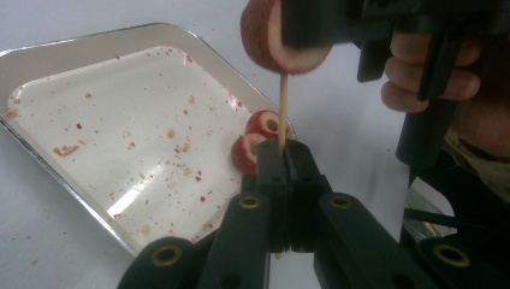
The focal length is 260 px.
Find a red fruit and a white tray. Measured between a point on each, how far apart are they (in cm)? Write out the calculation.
Red fruit: at (243, 152), depth ≈ 17.2 cm
White tray: at (130, 95), depth ≈ 17.6 cm
Offset across the image ≈ 8.6 cm
Depth offset = 17.6 - 17.2 = 0.4 cm
Total distance = √(offset across the image² + depth offset²) = √(8.6² + 0.4²) = 8.6 cm
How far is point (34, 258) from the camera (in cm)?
11.0
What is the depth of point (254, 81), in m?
0.259
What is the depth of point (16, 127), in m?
0.132
